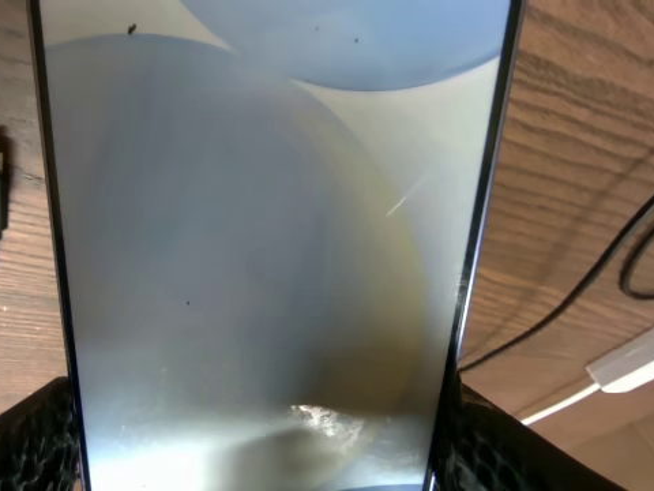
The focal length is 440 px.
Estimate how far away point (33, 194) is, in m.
0.150
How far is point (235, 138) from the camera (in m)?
0.069
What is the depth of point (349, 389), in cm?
8.4
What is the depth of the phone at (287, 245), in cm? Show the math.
Physical size ≈ 7.4 cm
Edge pixels: (55, 245), (480, 245)
Apparent size = 480 − 55 = 425 px
Distance = focal length × physical size / apparent size = 440 × 7.4 / 425 = 7.7 cm
